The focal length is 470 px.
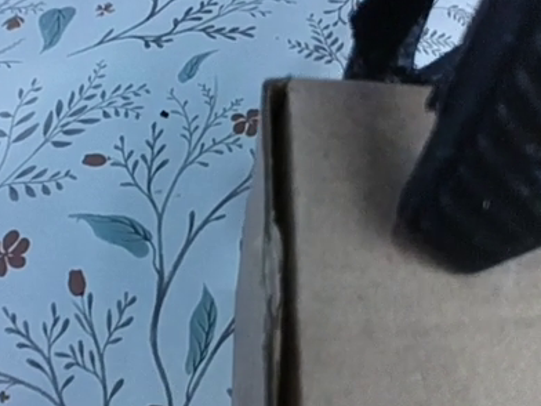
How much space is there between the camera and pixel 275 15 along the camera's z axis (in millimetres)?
221

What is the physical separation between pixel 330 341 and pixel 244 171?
130mm

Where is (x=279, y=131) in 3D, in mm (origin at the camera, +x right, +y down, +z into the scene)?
(1, -9, 62)

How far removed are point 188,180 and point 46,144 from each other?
61mm

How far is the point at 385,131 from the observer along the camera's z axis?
0.202ft

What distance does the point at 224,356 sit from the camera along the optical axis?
0.142 metres

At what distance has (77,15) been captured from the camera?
0.691 ft

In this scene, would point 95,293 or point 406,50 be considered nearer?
point 406,50

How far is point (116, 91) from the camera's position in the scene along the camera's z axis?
189 mm

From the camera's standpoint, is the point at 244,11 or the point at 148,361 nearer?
the point at 148,361

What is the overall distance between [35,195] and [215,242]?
71 millimetres

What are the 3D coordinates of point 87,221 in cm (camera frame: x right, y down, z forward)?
(-6.5, 0.7, 15.9)

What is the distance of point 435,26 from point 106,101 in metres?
0.173

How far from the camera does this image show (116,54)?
19.9cm

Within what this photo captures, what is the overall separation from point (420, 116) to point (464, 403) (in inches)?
1.51

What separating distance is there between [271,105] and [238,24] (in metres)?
0.170

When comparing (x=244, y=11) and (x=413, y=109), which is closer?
(x=413, y=109)

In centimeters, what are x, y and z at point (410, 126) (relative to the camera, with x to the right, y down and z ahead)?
(1.9, -1.0, 6.3)

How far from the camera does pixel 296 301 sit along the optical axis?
51 millimetres

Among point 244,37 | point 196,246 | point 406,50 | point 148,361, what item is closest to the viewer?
point 406,50

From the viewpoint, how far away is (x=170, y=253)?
0.157 metres

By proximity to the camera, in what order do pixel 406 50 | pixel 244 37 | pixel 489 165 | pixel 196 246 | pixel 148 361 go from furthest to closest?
pixel 244 37
pixel 196 246
pixel 148 361
pixel 406 50
pixel 489 165

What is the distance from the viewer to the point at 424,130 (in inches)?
2.46
